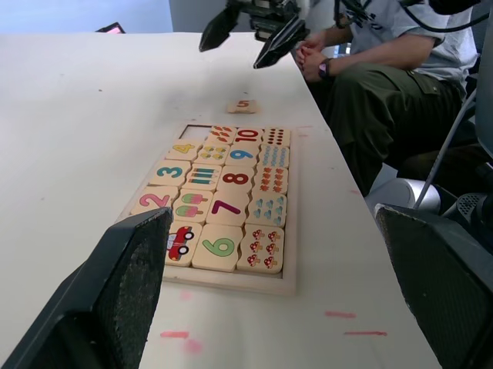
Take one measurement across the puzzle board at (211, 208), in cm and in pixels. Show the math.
Actual size ≈ 13.0 cm
Endpoints: (126, 206), (296, 211)
Size in the image = √((296 - 126)² + (211 - 206)²) = 170 px
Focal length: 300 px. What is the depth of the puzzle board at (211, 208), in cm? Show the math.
Distance from the camera = focal length × actual size / size in the image = 300 × 13.0 / 170 = 22.9 cm
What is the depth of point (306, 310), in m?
0.170
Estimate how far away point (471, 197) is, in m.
0.363
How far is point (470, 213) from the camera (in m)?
0.345
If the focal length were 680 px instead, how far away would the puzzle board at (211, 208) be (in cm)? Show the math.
Distance from the camera = focal length × actual size / size in the image = 680 × 13.0 / 170 = 52.0 cm
